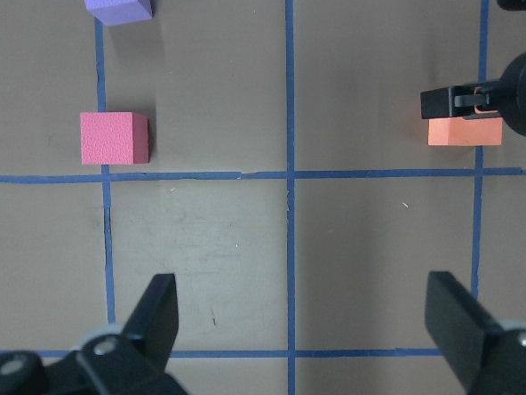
> If the orange block located at (448, 132) tows the pinkish-red block located at (113, 136) behind it, which way is the pair heading in the image, left or right?
[1] right
[2] left
1
> A tray lid slides in from the camera's right side. Which is hidden last: the orange block located at (448, 132) or the pinkish-red block located at (113, 136)?
[1] the orange block
[2] the pinkish-red block
2
